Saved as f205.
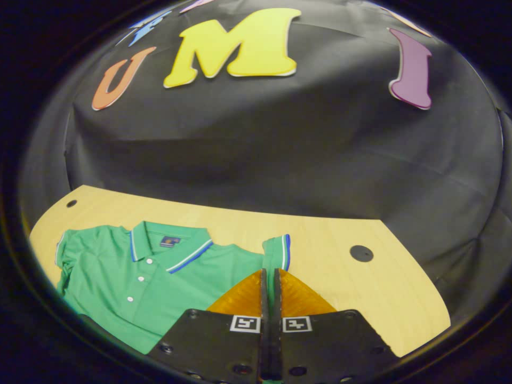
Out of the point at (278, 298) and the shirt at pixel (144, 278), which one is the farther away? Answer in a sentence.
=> The shirt at pixel (144, 278) is farther.
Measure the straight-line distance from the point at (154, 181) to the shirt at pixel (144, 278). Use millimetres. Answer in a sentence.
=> I get 350 mm.
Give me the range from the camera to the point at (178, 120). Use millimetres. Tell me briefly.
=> Close to 349 mm.
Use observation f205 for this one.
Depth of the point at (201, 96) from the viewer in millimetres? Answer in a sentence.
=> The depth is 316 mm.
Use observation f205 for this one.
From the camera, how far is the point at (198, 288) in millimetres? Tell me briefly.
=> Around 197 mm.
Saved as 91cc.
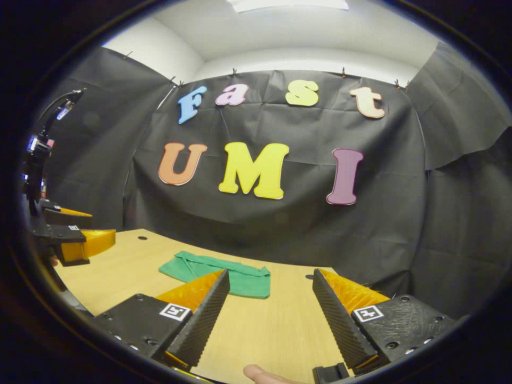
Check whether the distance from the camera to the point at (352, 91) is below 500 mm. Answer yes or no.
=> No
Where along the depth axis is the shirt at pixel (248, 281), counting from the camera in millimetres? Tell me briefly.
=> Roughly 539 mm from the viewpoint.
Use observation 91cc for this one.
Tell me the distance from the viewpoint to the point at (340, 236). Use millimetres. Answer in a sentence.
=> The point at (340, 236) sits about 731 mm away.
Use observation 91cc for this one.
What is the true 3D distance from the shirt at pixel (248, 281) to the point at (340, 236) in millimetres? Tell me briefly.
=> Close to 498 mm.
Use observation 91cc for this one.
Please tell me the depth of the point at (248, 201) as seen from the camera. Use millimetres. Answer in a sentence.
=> It's roughly 846 mm from the lens.
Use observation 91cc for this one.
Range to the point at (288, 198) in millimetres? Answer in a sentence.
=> I'd say 795 mm.
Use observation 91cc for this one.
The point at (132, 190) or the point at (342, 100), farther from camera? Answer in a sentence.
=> The point at (132, 190) is the farther one.
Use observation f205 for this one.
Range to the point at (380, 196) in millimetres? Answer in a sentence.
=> I'd say 358 mm.
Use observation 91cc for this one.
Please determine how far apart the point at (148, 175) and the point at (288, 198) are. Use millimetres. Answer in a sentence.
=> It's about 907 mm.
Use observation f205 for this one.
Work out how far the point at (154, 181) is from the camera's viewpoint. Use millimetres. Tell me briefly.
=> Close to 458 mm.
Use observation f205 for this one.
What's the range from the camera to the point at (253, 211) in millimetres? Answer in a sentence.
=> It's about 457 mm away.
